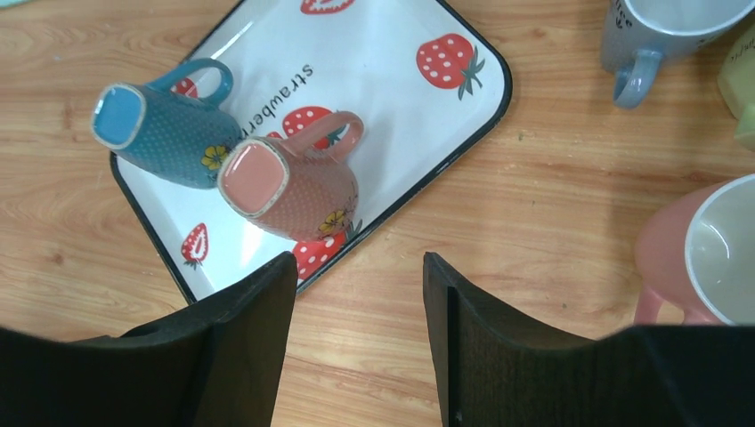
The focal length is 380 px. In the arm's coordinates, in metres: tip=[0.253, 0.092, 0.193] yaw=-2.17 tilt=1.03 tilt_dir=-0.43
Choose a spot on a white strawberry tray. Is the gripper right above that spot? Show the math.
White strawberry tray: at (386, 60)
Where the gripper would land: (423, 263)
Error right in the image ≈ -0.030 m
Error up in the image ≈ 0.182 m
Image right, in the arm's axes = (cos(yaw), sin(yaw)) = (cos(-2.17), sin(-2.17)) = (-0.564, -0.826)
Image up, in the arm's axes = (-sin(yaw), cos(yaw)) = (0.826, -0.564)
Move = error right × image right + error up × image up = -0.030 × (-0.564, -0.826) + 0.182 × (0.826, -0.564) = (0.167, -0.078) m
Target = tip + move = (0.253, 0.092) + (0.167, -0.078) = (0.420, 0.014) m
Length of the move = √(0.167² + (-0.078)²) = 0.184 m
Lined up (within 0.02 m)? 0.184 ≥ 0.02, so no
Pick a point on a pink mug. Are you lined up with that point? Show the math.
Pink mug: at (287, 181)
Where the gripper would land: (423, 263)
Error right in the image ≈ -0.073 m
Error up in the image ≈ 0.052 m
Image right, in the arm's axes = (cos(yaw), sin(yaw)) = (cos(-2.17), sin(-2.17)) = (-0.564, -0.826)
Image up, in the arm's axes = (-sin(yaw), cos(yaw)) = (0.826, -0.564)
Move = error right × image right + error up × image up = -0.073 × (-0.564, -0.826) + 0.052 × (0.826, -0.564) = (0.084, 0.031) m
Target = tip + move = (0.253, 0.092) + (0.084, 0.031) = (0.337, 0.123) m
Length of the move = √(0.084² + 0.031²) = 0.090 m
Lined up (within 0.02 m)? 0.090 ≥ 0.02, so no
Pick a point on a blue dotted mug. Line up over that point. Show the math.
Blue dotted mug: at (168, 131)
Where the gripper would land: (423, 263)
Error right in the image ≈ -0.188 m
Error up in the image ≈ 0.103 m
Image right, in the arm's axes = (cos(yaw), sin(yaw)) = (cos(-2.17), sin(-2.17)) = (-0.564, -0.826)
Image up, in the arm's axes = (-sin(yaw), cos(yaw)) = (0.826, -0.564)
Move = error right × image right + error up × image up = -0.188 × (-0.564, -0.826) + 0.103 × (0.826, -0.564) = (0.191, 0.097) m
Target = tip + move = (0.253, 0.092) + (0.191, 0.097) = (0.444, 0.189) m
Length of the move = √(0.191² + 0.097²) = 0.214 m
Lined up already (within 0.02 m)? 0.214 ≥ 0.02, so no
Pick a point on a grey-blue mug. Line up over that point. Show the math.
Grey-blue mug: at (656, 30)
Where the gripper would land: (423, 263)
Error right in the image ≈ 0.145 m
Error up in the image ≈ 0.129 m
Image right, in the arm's axes = (cos(yaw), sin(yaw)) = (cos(-2.17), sin(-2.17)) = (-0.564, -0.826)
Image up, in the arm's axes = (-sin(yaw), cos(yaw)) = (0.826, -0.564)
Move = error right × image right + error up × image up = 0.145 × (-0.564, -0.826) + 0.129 × (0.826, -0.564) = (0.025, -0.193) m
Target = tip + move = (0.253, 0.092) + (0.025, -0.193) = (0.278, -0.101) m
Length of the move = √(0.025² + (-0.193)²) = 0.195 m
Lined up already (within 0.02 m)? 0.195 ≥ 0.02, so no
